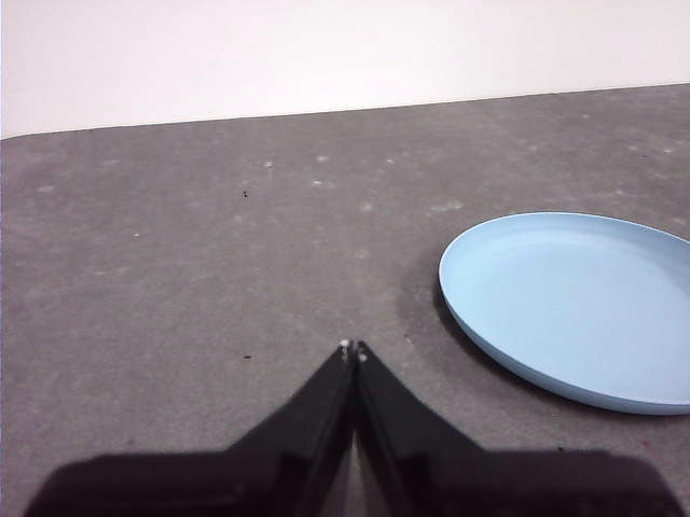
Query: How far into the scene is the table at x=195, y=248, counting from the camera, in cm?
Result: 41.8 cm
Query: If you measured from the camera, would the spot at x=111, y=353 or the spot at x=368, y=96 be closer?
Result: the spot at x=111, y=353
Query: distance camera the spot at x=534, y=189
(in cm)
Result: 50.9 cm
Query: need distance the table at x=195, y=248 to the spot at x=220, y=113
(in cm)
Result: 38.4 cm
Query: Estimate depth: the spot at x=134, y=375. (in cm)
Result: 29.4 cm
